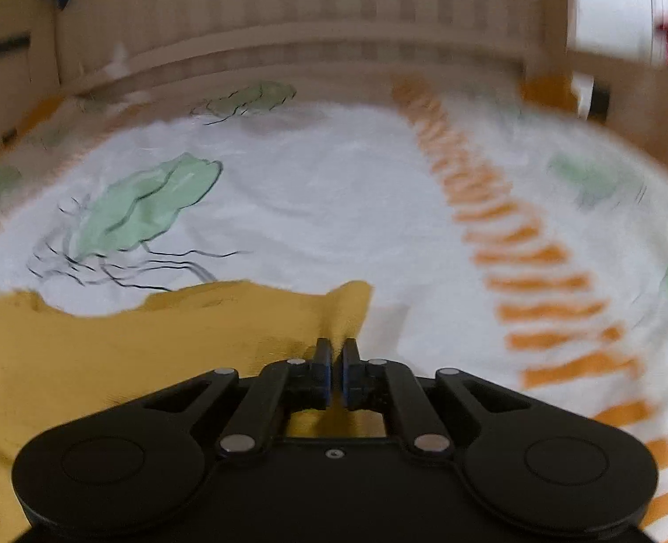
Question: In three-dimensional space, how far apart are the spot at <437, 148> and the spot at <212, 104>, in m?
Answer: Approximately 0.622m.

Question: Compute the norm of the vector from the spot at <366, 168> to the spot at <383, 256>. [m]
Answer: 0.170m

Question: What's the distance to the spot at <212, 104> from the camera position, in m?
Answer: The depth is 0.742m.

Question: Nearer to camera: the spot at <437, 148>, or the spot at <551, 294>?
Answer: Pretty sure it's the spot at <551, 294>.

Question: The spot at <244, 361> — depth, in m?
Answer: Approximately 0.143m.

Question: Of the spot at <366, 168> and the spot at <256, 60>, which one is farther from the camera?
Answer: The spot at <256, 60> sits farther back.

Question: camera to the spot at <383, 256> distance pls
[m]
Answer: It's roughly 0.238m from the lens.

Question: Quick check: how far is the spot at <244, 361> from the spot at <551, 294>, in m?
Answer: ~0.199m

